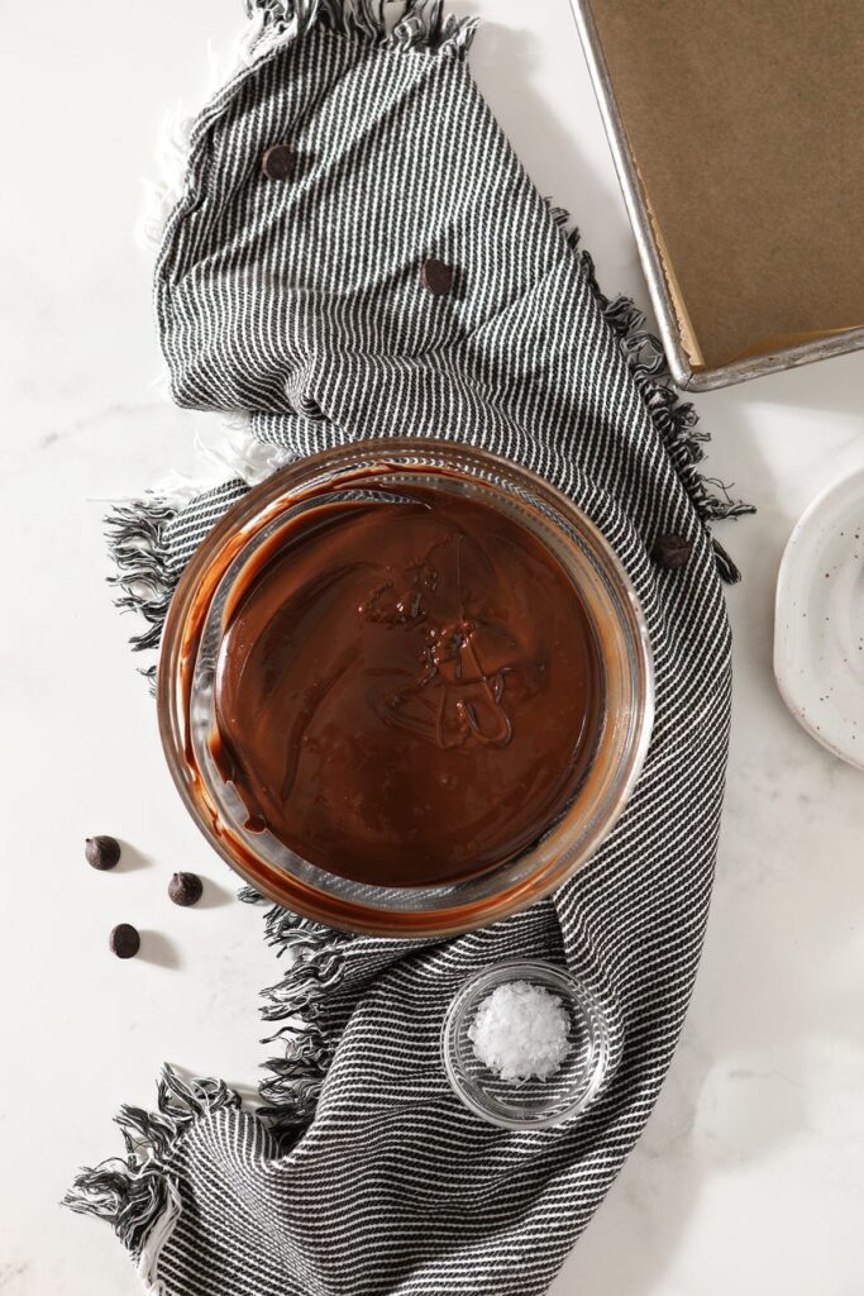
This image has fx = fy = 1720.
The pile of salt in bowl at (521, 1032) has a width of 0.04 m.
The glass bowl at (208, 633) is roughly 0.18 m across.
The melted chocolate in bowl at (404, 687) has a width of 0.14 m.
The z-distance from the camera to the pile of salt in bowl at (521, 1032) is 0.71 m.
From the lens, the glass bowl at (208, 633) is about 0.63 m away.
